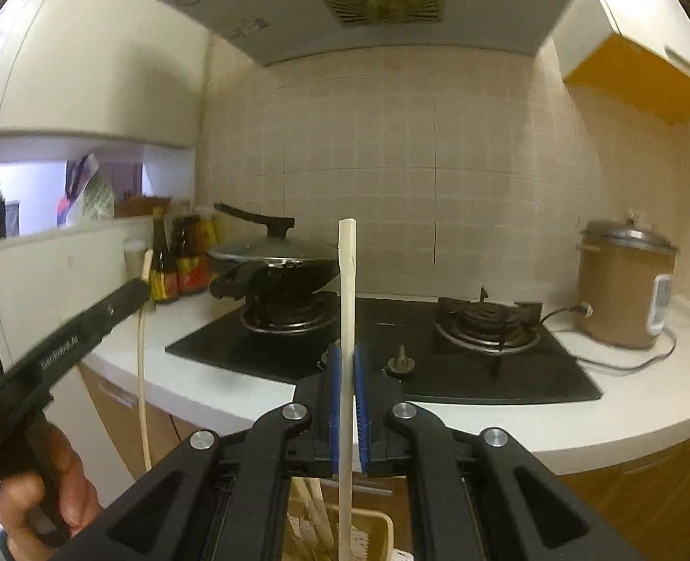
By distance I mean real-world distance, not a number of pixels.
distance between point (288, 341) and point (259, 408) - 19.4 centimeters
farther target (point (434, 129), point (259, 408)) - Point (434, 129)
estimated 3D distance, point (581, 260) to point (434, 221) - 41.3 centimeters
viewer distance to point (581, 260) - 52.1 centimeters
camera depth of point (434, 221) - 78.2 centimeters
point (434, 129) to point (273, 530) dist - 86.8 centimeters
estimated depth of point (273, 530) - 4.2 centimeters
